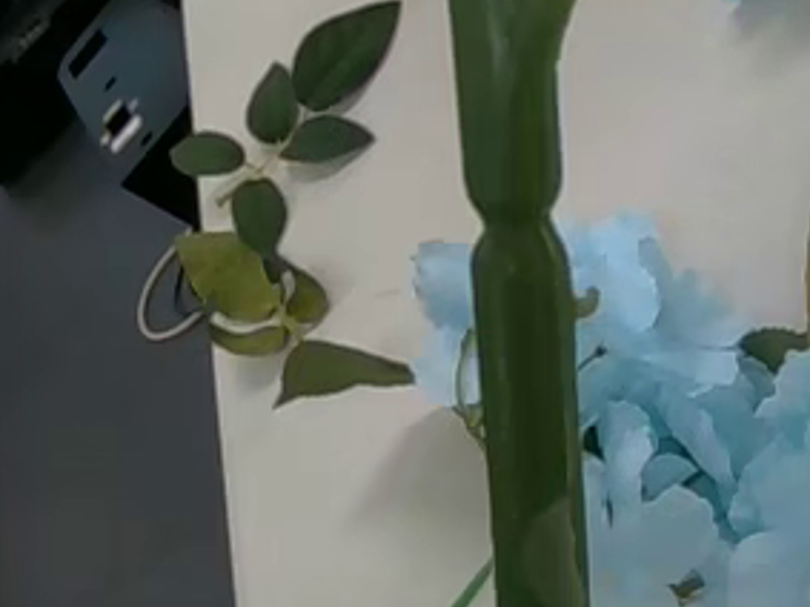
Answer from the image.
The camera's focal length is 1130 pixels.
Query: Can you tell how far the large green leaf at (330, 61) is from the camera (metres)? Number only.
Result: 0.606
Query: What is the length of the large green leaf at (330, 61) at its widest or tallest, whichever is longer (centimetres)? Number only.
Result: 7.4
